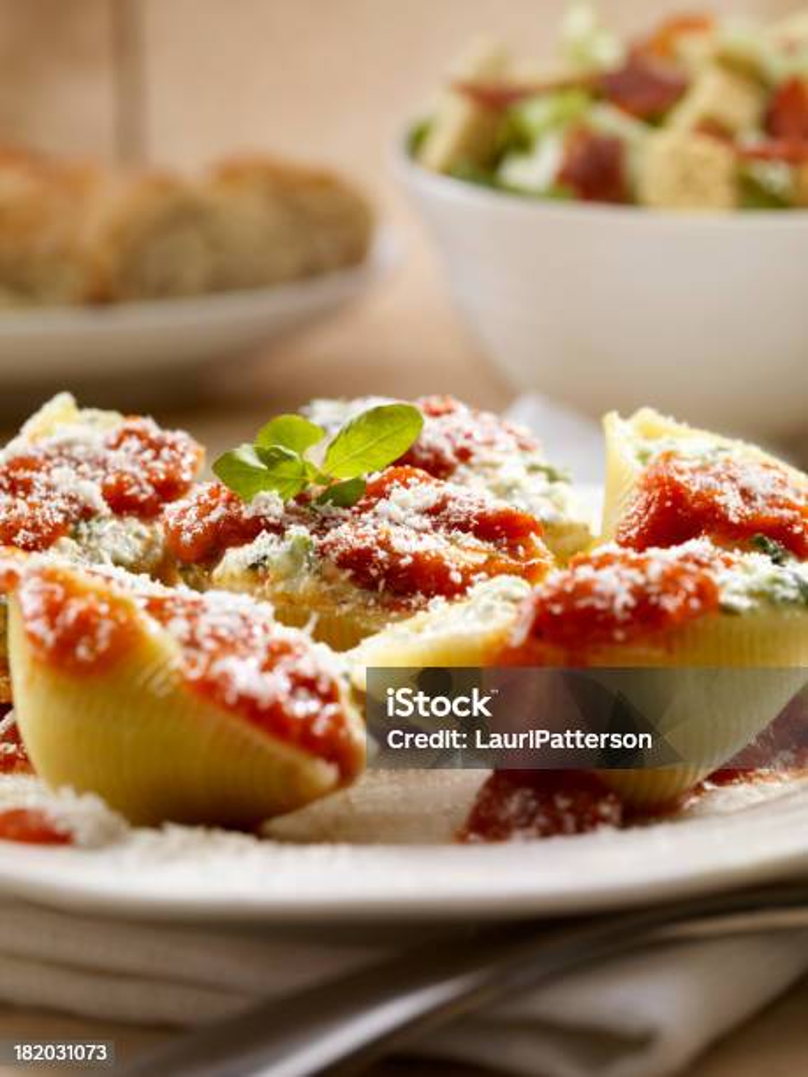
Tell me the width of the fresh basil leaf @ (372, 440) in the real world. Reply in plain English.
It's about 0.4 inches across.
How long do you think the fresh basil leaf @ (372, 440) is? Reply in plain English.
It's 0.8 inches long.
How far away from the viewer does the fresh basil leaf @ (372, 440) sit? Reply in plain English.
Looks like 18.9 inches.
